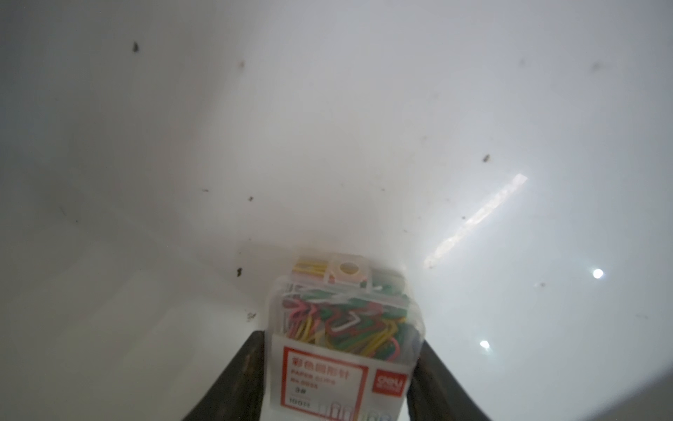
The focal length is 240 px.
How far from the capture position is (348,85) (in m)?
0.079

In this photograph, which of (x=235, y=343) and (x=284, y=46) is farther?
(x=235, y=343)

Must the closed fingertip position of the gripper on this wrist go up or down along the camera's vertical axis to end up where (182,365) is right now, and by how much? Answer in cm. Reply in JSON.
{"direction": "down", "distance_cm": 2.6}

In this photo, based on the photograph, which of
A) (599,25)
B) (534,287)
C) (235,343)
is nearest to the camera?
(599,25)

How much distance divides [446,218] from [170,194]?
110 mm

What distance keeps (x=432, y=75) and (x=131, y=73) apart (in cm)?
10.6

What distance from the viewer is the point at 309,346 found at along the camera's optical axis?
0.080 m

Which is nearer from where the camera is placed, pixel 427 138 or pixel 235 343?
pixel 427 138

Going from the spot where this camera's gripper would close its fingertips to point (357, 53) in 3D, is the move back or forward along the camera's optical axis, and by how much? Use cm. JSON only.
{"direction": "back", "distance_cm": 1.9}

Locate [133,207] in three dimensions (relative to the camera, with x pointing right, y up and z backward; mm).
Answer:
(-86, 1, -101)

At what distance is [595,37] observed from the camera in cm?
7.1

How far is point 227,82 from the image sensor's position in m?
0.083

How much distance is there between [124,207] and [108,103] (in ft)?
0.128

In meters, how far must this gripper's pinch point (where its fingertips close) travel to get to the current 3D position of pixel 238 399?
0.039

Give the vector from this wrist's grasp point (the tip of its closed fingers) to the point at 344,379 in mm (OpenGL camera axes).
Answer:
(3, -4, 14)

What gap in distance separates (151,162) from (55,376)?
147 mm

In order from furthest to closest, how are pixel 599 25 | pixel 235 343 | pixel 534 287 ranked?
pixel 235 343, pixel 534 287, pixel 599 25

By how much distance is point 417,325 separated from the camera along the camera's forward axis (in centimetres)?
8.3

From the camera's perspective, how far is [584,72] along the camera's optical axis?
0.073 m

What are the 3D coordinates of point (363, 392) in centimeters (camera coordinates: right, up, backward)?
(1.0, -5.9, -8.2)

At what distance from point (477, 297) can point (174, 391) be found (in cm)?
16.1

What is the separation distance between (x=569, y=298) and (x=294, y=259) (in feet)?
0.364

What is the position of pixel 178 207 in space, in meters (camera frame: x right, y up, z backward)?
(-0.065, 0.001, -0.099)

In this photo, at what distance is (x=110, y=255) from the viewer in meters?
0.109

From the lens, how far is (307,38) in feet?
0.251

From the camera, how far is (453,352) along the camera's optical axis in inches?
4.16

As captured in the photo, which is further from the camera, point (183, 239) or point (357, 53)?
point (183, 239)
